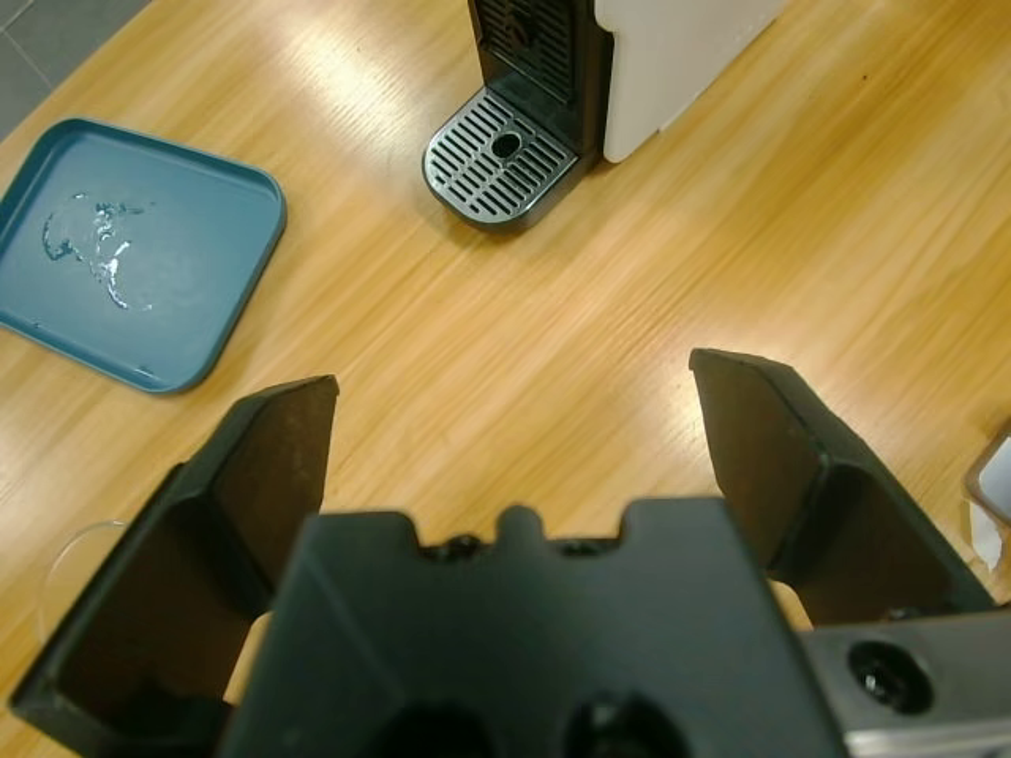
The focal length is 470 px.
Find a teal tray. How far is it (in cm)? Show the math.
Position in the image: (127, 253)
Edges: (75, 360), (173, 146)
Size in pixels = sqrt((173 - 75)**2 + (360 - 146)**2) = 235 px
Real size ~ 17.0 cm
Distance from the camera = focal length * real size / size in pixels = 470 * 17.0 / 235 = 34.0 cm
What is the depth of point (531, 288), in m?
0.30
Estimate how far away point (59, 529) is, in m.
0.30
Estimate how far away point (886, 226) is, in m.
0.28
